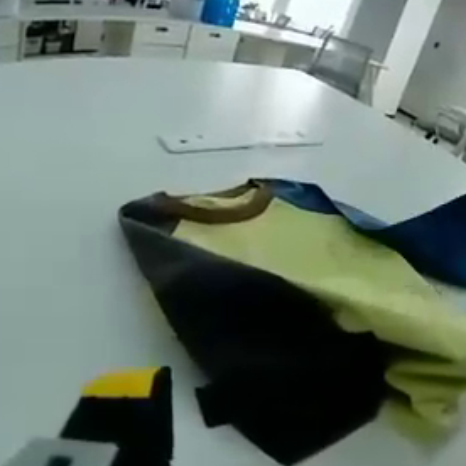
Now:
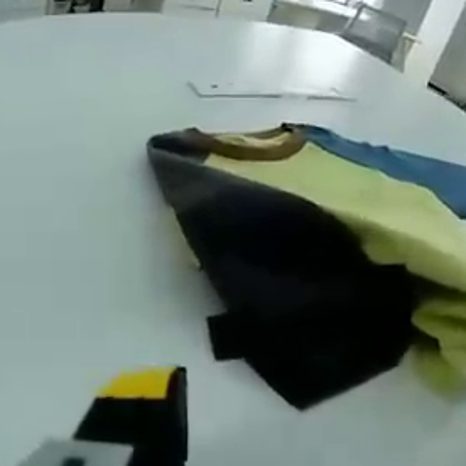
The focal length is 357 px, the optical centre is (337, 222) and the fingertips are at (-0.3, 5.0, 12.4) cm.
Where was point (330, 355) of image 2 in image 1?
[310, 415]
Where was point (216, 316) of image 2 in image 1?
[202, 388]
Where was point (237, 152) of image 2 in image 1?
[206, 216]
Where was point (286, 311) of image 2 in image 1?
[265, 378]
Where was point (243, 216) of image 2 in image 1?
[216, 287]
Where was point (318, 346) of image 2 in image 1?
[298, 407]
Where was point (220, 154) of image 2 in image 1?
[189, 219]
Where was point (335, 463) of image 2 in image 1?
out of view
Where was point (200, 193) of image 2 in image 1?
[172, 269]
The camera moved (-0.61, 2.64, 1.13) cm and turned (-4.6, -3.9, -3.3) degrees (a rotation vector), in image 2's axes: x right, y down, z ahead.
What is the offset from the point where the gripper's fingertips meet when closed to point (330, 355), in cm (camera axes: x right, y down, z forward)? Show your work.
Match in image 1: (310, 415)
Lens distortion: too large to triangulate
Estimated depth ≈ 19.9 cm
Right of the camera ≈ -0.4 cm
Down from the camera ≈ 7.8 cm
Offset = (right, down, depth) - fingertips = (-0.4, 7.8, 19.9) - (-0.3, 5.0, 12.4) = (-0.1, 2.8, 7.5) cm
Would closing now pinch that exact spot? no
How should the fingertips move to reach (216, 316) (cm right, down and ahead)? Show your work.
Match in image 1: (202, 388)
Lens distortion: too large to triangulate
Estimated depth ≈ 19.1 cm
Right of the camera ≈ -6.9 cm
Down from the camera ≈ 5.4 cm
Offset = (right, down, depth) - fingertips = (-6.9, 5.4, 19.1) - (-0.3, 5.0, 12.4) = (-6.6, 0.4, 6.7) cm
Would closing now pinch that exact spot? no
